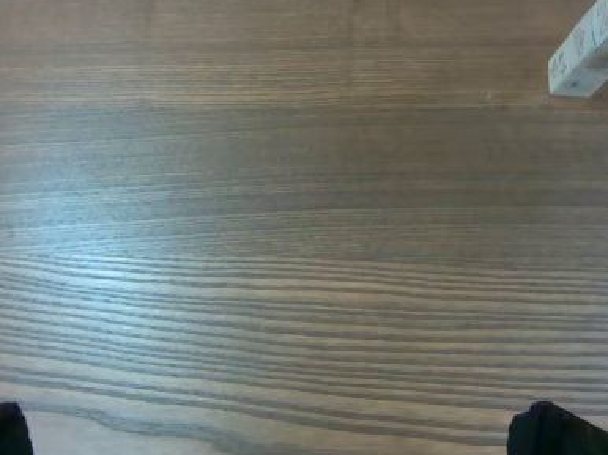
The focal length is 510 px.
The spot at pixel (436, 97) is 0.0 centimetres above the table.
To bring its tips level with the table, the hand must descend 26.2 centimetres.
